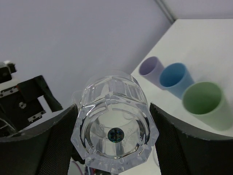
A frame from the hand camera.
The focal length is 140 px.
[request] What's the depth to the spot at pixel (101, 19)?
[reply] 69.6 cm
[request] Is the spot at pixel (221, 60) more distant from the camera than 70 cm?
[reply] No
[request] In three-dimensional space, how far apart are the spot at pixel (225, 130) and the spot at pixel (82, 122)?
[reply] 39.8 cm
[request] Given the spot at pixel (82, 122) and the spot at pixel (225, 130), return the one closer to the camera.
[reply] The spot at pixel (82, 122)
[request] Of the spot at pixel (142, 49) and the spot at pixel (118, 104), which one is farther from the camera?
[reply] The spot at pixel (142, 49)
